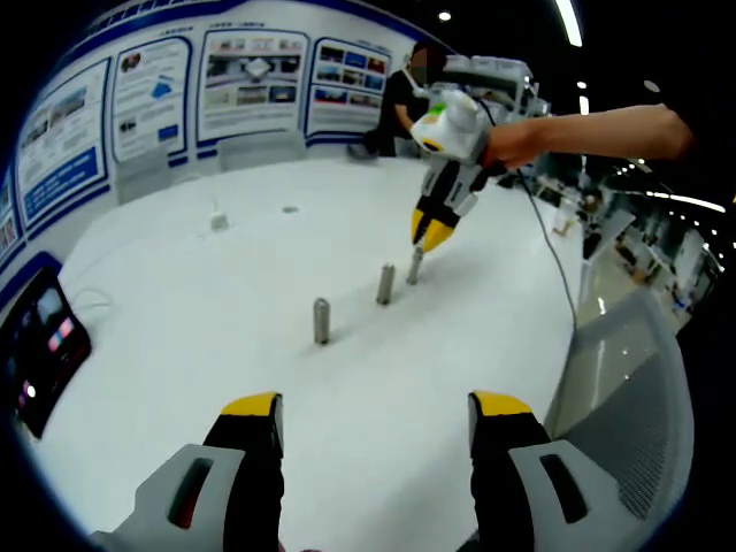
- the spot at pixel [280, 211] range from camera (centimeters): 51
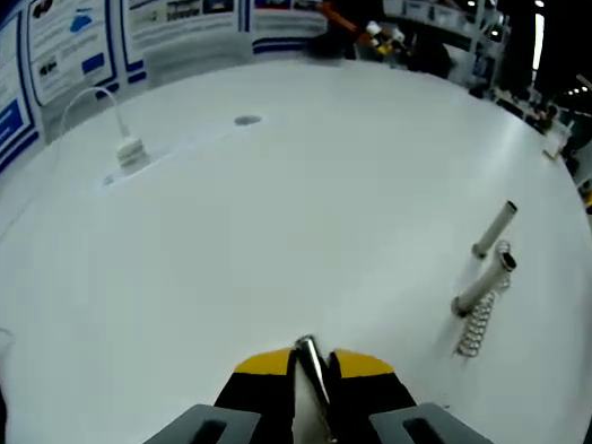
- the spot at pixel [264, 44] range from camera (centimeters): 173
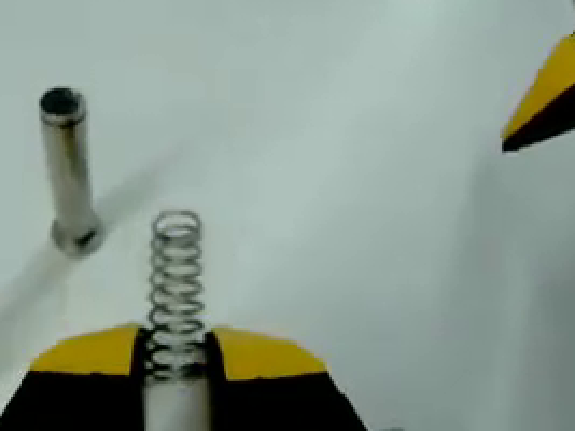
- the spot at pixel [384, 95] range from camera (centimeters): 23
